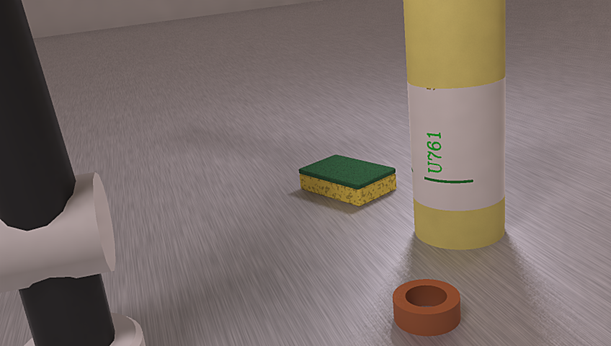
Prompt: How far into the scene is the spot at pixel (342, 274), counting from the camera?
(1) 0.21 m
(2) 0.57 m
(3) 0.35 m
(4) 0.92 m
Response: 2

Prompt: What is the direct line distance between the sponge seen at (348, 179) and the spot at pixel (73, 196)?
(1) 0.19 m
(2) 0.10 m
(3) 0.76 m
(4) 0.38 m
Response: 4

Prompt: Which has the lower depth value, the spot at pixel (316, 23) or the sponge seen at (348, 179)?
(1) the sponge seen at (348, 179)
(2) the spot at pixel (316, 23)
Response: 1

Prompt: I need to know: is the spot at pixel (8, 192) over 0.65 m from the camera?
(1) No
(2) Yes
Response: 1

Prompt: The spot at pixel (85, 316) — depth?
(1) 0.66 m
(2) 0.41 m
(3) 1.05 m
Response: 2

